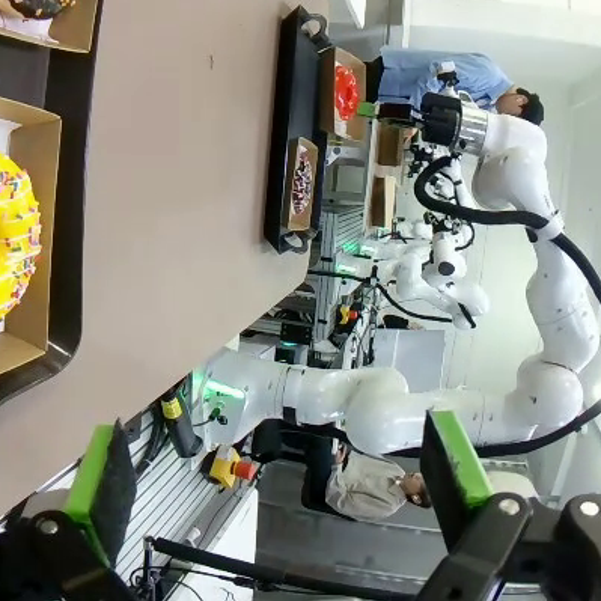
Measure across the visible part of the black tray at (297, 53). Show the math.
True size: about 40.4 cm
Edge pixels: (289, 250), (309, 14)
Apparent size = sqrt((309 - 289)^2 + (250 - 14)^2) = 237 px
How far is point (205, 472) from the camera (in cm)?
111.0
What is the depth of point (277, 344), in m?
2.848
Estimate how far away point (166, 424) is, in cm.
88.2
